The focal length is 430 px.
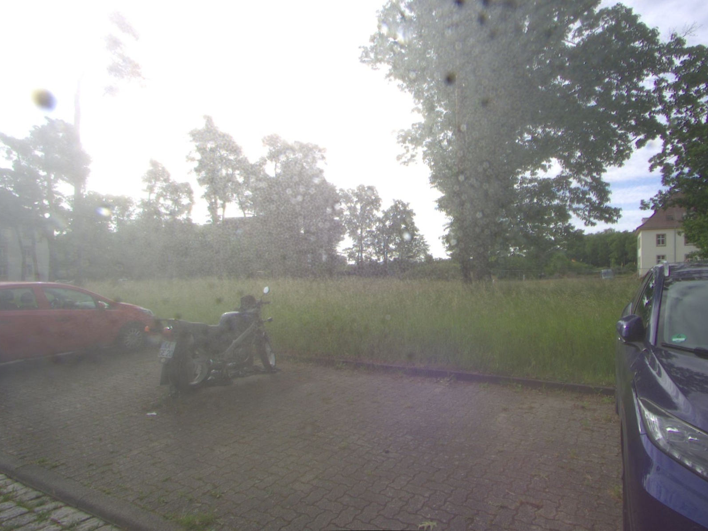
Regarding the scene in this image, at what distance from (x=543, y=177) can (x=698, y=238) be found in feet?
65.3

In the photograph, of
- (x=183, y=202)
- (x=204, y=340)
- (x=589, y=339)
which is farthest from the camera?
(x=183, y=202)

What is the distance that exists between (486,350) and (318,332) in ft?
10.3

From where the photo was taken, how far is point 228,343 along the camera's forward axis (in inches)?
241

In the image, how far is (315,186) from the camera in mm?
54710

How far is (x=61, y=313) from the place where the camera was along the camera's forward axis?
26.0 feet

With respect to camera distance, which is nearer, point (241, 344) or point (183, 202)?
point (241, 344)

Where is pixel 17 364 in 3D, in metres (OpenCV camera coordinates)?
(-6.07, 1.72, 8.10)

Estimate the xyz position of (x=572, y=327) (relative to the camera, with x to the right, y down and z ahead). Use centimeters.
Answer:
(355, 97, 689)

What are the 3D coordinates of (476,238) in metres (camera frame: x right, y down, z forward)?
(5.90, -1.24, 20.70)

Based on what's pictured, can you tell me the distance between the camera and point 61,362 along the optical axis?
810 centimetres

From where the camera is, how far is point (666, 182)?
1675 inches

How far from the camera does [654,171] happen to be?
43.8 m

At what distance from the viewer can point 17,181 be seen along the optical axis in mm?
73358

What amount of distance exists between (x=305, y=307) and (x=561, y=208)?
24297 mm

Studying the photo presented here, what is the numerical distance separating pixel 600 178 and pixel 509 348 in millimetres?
21397

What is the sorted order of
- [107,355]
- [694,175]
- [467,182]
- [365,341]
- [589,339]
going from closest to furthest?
[589,339]
[365,341]
[107,355]
[467,182]
[694,175]

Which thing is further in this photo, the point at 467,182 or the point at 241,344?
the point at 467,182

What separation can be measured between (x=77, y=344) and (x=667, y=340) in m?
8.93

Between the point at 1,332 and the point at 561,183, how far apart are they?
26594 mm

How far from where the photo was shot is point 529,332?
660cm

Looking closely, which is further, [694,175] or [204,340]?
[694,175]

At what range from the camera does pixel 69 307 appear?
8.07 metres
